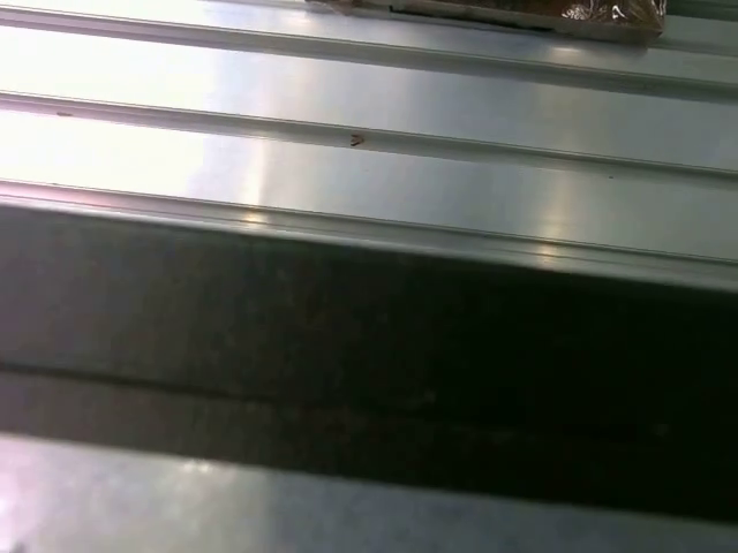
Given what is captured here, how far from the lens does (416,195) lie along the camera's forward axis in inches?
8.02

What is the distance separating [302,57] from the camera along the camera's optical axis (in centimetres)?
20.9

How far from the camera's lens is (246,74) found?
0.682 ft

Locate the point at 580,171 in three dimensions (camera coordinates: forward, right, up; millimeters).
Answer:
(204, 96, 50)

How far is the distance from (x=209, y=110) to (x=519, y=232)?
0.150 meters

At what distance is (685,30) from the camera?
208 millimetres

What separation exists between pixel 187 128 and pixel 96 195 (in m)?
0.050

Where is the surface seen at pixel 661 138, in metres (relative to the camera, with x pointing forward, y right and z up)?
(0.204, 0.133, 0.065)

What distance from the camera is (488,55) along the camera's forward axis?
20.6cm

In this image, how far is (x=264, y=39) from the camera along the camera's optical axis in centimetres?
20.8

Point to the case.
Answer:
(525, 10)

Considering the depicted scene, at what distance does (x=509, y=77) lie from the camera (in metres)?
0.208

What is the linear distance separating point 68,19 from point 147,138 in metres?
0.068

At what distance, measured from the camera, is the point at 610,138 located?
205mm
